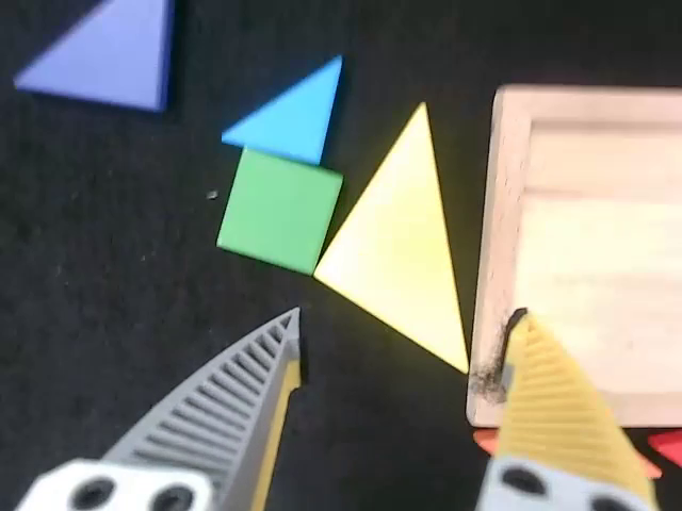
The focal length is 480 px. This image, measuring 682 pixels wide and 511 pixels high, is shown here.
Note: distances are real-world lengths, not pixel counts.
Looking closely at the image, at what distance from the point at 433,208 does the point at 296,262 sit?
4.9cm

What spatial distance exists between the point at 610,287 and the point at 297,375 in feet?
0.408

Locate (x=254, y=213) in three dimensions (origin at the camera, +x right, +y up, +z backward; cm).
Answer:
(-2.5, 1.2, -16.0)

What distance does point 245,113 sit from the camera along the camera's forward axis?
164 mm

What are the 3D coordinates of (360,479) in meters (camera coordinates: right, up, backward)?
(0.012, -0.091, -0.192)

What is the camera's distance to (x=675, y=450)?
0.184 metres

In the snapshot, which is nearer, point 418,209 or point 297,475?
point 418,209

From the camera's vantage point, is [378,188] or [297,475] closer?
[378,188]

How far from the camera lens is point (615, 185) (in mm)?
168

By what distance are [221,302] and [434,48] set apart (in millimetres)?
115

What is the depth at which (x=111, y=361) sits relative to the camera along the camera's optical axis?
18.0 cm

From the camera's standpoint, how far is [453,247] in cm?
17.3

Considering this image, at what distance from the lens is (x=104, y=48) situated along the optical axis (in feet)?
0.501

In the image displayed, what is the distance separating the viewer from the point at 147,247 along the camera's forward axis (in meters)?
0.172

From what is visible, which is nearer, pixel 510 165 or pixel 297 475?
pixel 510 165

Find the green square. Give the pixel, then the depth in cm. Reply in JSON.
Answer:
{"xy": [279, 209], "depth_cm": 16.0}

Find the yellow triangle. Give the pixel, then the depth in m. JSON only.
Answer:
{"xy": [405, 245], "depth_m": 0.163}

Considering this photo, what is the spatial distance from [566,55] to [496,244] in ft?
0.220

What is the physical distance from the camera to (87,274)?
17.4cm
